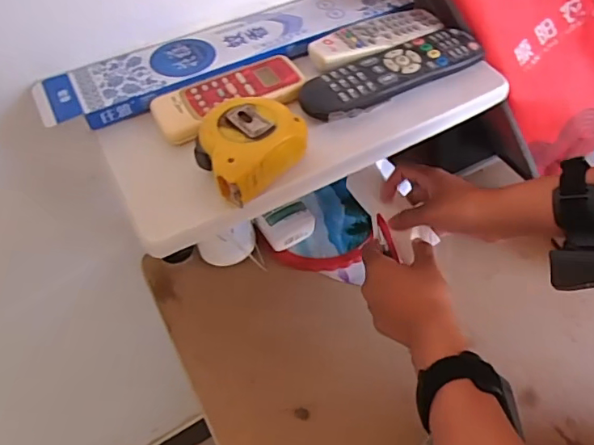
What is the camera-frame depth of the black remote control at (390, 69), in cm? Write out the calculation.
Edges: (301, 108), (476, 42)
True span parallel to the image plane ≈ 17.3 cm
Span in pixels = √((476 - 301)² + (108 - 42)²) = 187 px
Focal length ≈ 530 px
Distance from the camera = focal length × true span / span in pixels = 530 × 17.3 / 187 = 49.0 cm
